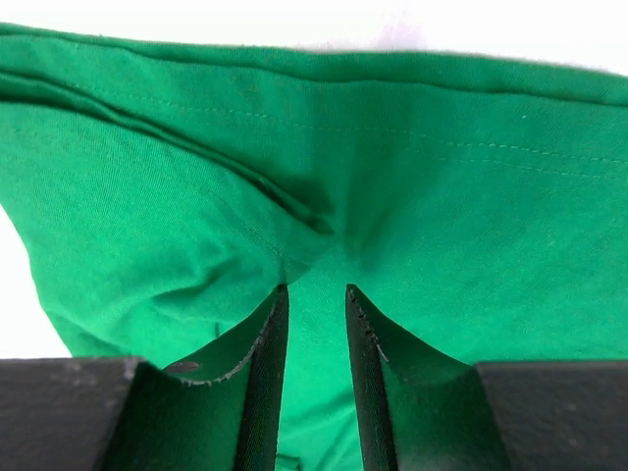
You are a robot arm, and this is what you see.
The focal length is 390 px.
<question>How far is the point at (26, 219) beyond the point at (481, 252) as seen from the camera? Measure in mm.</question>
<answer>34</answer>
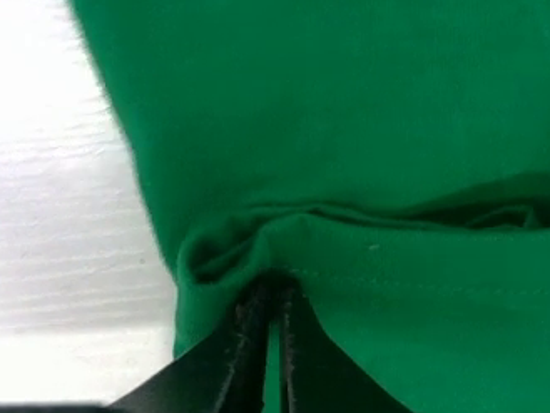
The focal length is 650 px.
<question>How far is the point at (44, 363) beyond the point at (0, 124) as seen from the camera? Measure in mm.</question>
<answer>31</answer>
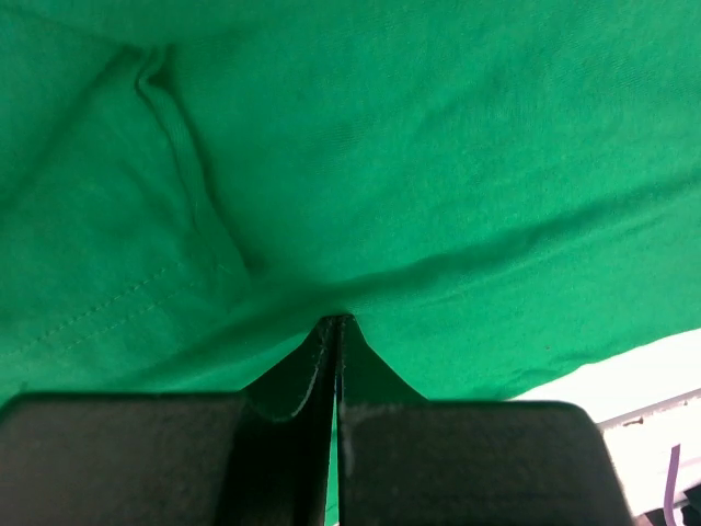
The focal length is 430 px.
<question>How far is the point at (498, 209) beyond the point at (588, 43) as seen from the camera? Measure in mm.</question>
<answer>32</answer>
